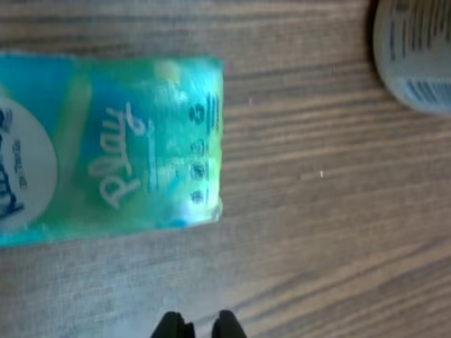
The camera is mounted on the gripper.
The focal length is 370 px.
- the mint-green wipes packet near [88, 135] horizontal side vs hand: Left
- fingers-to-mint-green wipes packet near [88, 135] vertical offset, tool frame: Up 0.04 metres
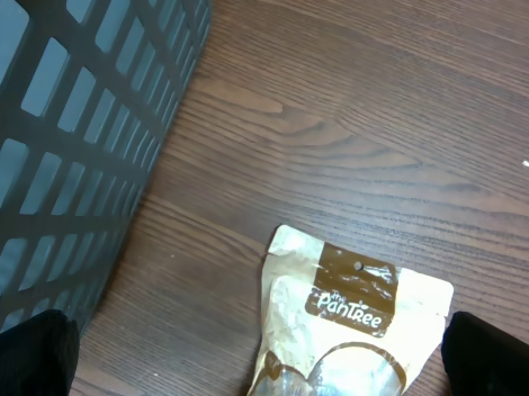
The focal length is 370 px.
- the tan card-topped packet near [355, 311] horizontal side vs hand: Right
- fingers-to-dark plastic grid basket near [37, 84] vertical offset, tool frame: Up 0.05 metres
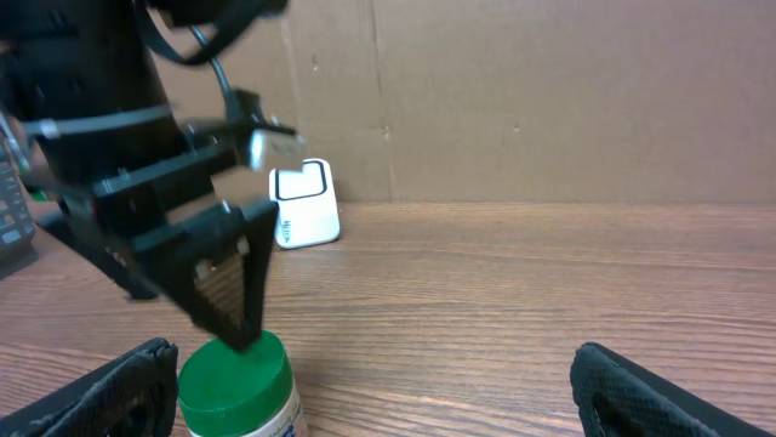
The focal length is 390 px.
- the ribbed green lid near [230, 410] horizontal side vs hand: Left
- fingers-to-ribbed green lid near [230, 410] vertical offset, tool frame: Down 0.10 metres
